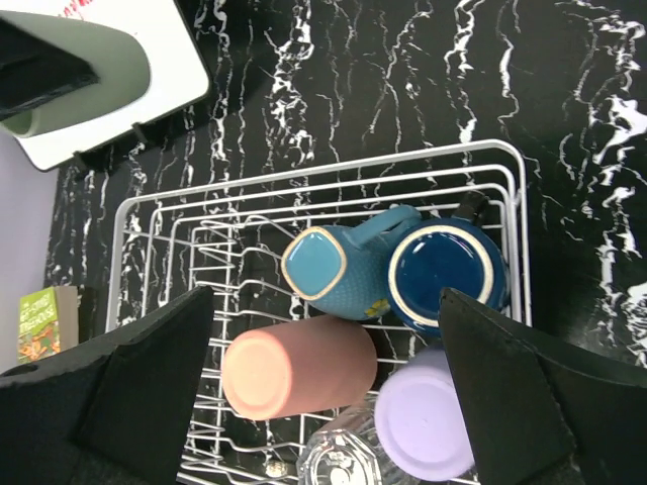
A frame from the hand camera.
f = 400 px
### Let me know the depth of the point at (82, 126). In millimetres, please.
608 millimeters.

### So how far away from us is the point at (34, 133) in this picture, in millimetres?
272 millimeters.

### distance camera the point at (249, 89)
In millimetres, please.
521 millimeters.

